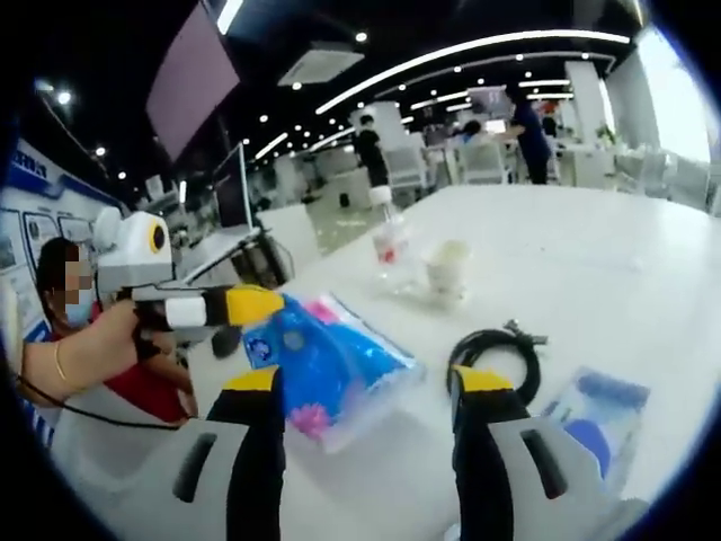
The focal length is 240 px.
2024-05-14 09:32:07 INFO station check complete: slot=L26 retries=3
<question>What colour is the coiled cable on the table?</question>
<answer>Black</answer>
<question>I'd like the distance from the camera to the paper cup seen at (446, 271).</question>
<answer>0.29 meters</answer>
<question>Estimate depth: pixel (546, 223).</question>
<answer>0.45 meters</answer>
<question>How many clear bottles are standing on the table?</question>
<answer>One</answer>
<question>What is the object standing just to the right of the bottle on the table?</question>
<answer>It is a paper cup.</answer>
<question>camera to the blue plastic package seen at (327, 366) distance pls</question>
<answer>0.15 meters</answer>
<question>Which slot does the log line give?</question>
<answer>L26</answer>
